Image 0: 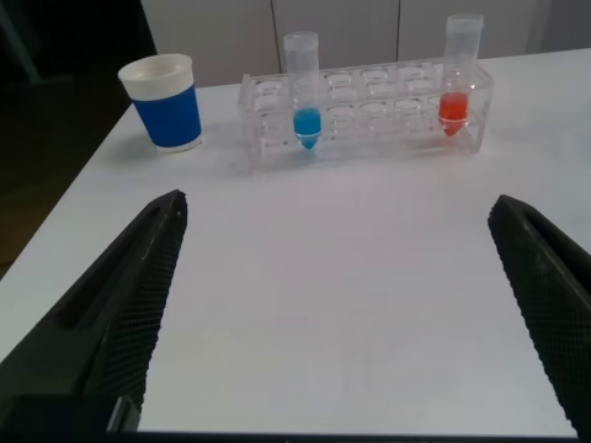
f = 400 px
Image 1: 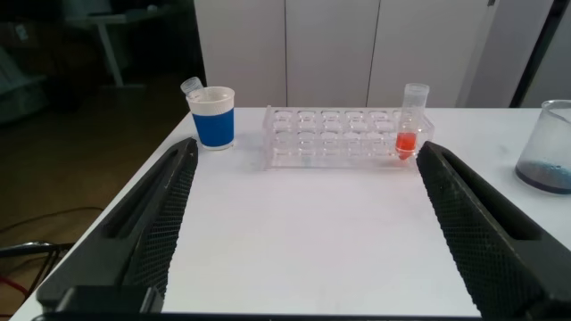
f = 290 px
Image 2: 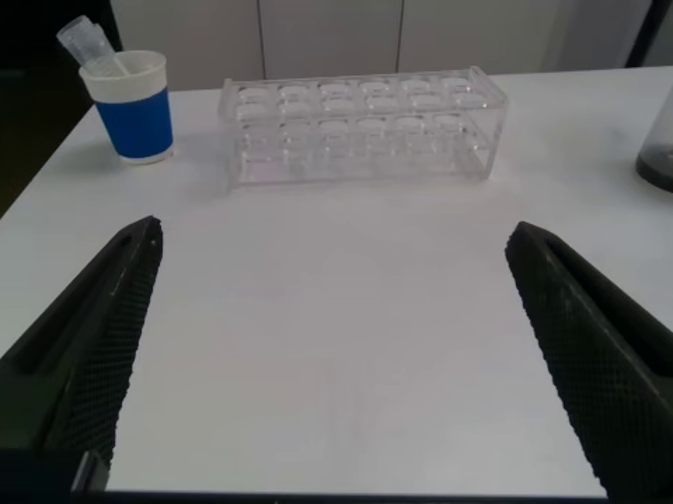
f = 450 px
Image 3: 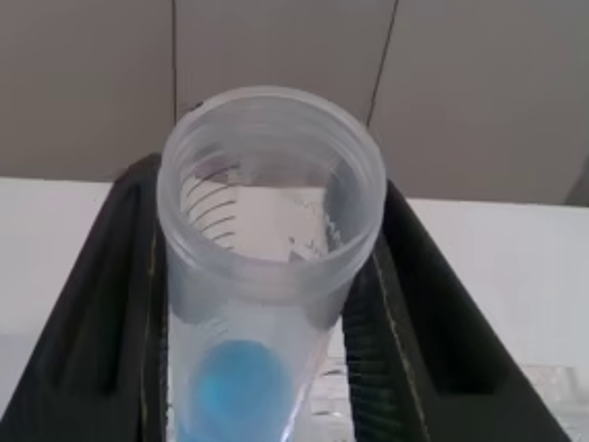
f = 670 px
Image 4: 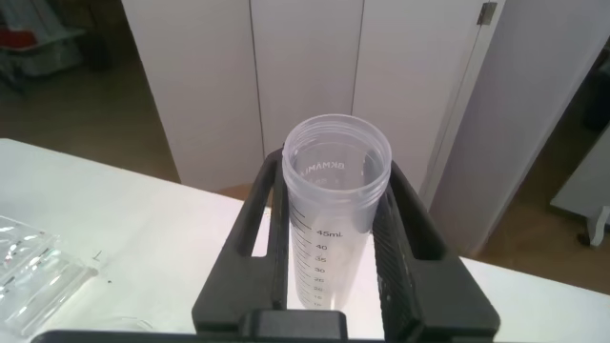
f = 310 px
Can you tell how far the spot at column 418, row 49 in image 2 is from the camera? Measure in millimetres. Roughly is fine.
1302 millimeters
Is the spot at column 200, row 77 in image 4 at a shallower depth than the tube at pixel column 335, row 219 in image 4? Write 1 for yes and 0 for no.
0
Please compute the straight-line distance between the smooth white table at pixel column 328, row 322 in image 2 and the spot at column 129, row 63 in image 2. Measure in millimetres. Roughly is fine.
333 millimeters
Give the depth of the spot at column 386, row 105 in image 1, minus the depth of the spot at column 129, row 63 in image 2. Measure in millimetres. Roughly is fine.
928 millimeters
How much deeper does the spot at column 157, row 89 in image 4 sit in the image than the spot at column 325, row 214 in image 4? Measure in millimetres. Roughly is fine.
1036 millimeters
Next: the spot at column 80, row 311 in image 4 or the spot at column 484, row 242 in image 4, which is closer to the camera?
The spot at column 80, row 311 in image 4
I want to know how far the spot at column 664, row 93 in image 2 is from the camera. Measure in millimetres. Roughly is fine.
566 millimeters
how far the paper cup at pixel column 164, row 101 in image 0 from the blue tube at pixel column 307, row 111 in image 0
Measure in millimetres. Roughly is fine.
154 millimeters
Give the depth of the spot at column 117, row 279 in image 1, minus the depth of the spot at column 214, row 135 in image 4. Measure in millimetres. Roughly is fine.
-1272 millimeters
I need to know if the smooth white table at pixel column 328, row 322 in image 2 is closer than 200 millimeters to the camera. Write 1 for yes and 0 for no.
0
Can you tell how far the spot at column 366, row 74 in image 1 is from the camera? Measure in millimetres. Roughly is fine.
1354 millimeters
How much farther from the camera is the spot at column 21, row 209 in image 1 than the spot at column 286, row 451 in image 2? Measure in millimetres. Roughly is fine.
1320 millimeters
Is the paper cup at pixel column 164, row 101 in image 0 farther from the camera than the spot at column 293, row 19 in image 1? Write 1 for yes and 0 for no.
0
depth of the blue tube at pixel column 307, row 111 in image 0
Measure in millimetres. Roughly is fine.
384 millimeters
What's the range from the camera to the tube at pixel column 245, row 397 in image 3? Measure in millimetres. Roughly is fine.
116 millimeters
